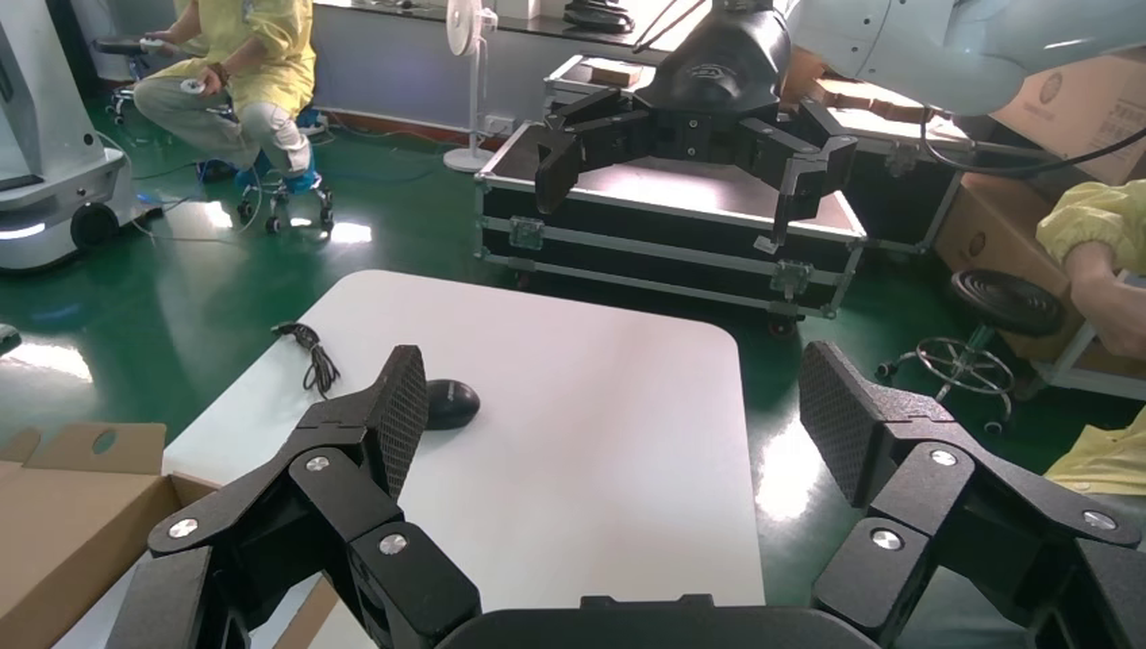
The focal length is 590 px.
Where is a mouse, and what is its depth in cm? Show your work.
Location: (456, 404)
Edges: (453, 380), (453, 427)
Span in pixels = 427 - 380 = 47 px
Physical span ~ 5.0 cm
Distance = focal length * physical span / span in pixels = 590 * 5.0 / 47 = 62.8 cm
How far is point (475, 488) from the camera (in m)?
0.56
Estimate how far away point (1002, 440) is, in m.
1.73
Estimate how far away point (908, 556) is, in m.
0.08
